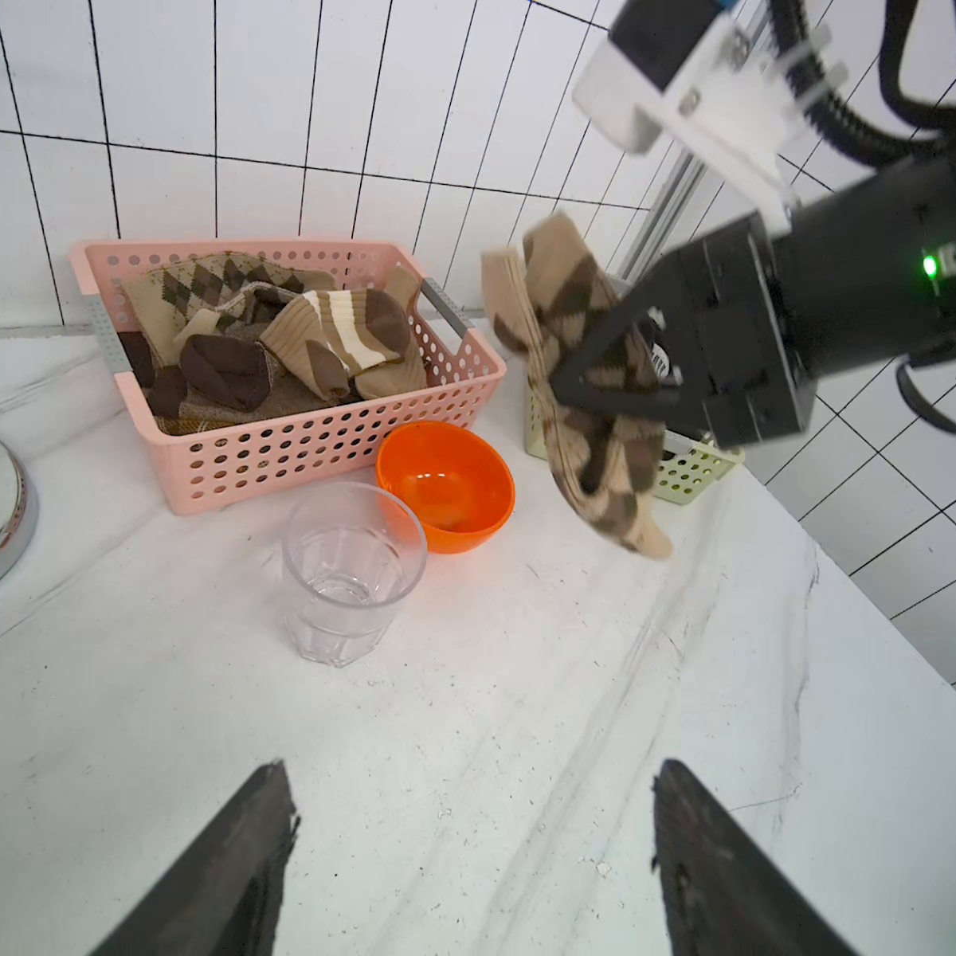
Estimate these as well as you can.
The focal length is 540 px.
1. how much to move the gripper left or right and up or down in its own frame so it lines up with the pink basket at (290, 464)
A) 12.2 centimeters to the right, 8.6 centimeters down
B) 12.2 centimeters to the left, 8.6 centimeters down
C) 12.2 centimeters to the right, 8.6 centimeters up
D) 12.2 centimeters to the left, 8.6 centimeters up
B) 12.2 centimeters to the left, 8.6 centimeters down
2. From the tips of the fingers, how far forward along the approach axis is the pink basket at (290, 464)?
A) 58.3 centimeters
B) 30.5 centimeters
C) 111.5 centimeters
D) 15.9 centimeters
B) 30.5 centimeters
